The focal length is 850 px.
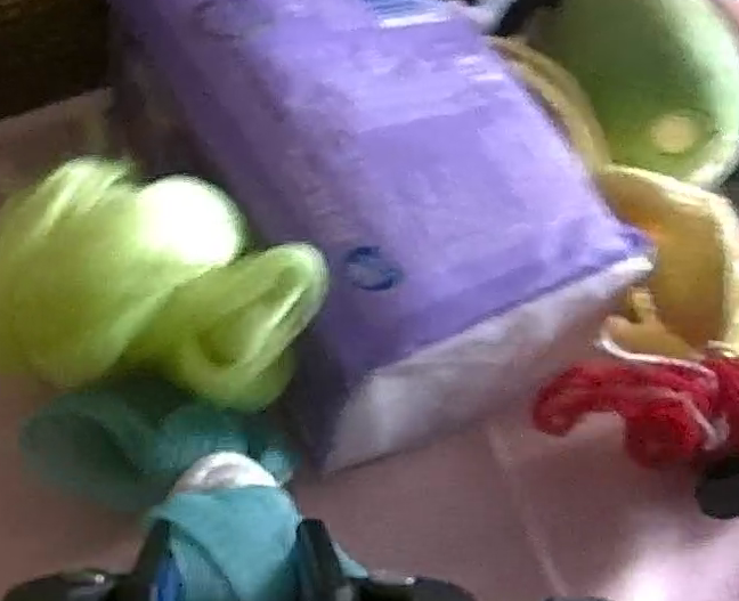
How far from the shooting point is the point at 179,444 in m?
0.17

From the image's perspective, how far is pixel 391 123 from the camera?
8.38 inches

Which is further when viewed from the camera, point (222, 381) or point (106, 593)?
point (222, 381)

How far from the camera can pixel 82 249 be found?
0.550ft

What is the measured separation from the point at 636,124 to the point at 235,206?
14.2 centimetres

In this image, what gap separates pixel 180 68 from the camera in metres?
0.22

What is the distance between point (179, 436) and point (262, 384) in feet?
0.07

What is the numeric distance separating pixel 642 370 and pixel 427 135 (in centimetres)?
8.3

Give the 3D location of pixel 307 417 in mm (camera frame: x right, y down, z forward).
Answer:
(-15, 28, 203)

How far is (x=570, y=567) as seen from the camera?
0.22m

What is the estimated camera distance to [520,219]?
0.670 ft

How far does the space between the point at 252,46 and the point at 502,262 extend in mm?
90

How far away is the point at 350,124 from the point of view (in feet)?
0.69

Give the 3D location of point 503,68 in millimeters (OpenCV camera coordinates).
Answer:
(41, -69, 248)

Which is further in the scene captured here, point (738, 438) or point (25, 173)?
point (25, 173)

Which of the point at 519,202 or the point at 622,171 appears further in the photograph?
the point at 622,171

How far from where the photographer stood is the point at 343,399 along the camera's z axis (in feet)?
0.61

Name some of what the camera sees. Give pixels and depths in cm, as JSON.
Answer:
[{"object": "teal cloth", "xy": [218, 553], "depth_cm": 12.2}, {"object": "lime puff", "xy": [137, 284], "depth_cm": 16.9}]
